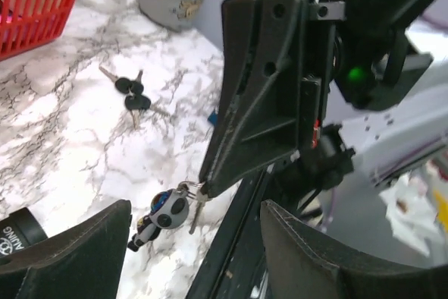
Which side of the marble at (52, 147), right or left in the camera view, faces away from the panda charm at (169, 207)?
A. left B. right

A.

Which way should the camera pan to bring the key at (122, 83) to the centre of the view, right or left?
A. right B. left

B.

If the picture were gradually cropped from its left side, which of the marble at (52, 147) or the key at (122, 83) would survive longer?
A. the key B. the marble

A.

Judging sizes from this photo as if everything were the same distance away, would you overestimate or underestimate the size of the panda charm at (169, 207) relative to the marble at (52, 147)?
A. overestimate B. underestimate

A.

